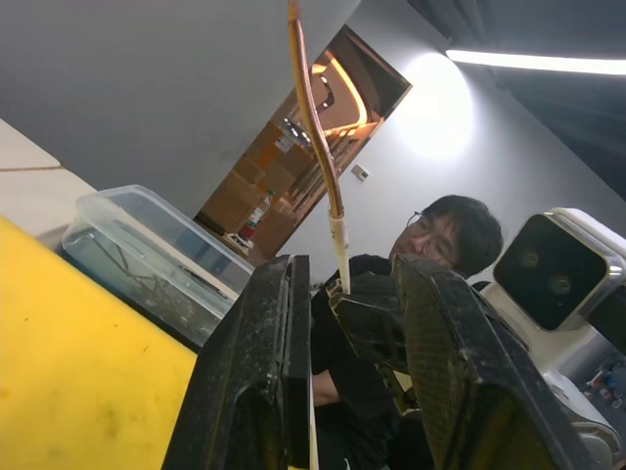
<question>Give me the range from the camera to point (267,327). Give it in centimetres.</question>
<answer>Close to 6.5 cm.</answer>
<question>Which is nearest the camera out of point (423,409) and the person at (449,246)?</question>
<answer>Point (423,409) sits closer.</answer>
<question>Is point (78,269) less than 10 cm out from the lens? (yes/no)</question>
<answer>no</answer>
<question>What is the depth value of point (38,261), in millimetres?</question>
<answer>252 mm or so.</answer>
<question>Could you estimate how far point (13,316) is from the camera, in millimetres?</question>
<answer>I'd estimate 203 mm.</answer>
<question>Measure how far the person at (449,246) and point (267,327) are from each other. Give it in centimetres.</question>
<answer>It's about 83.9 cm.</answer>
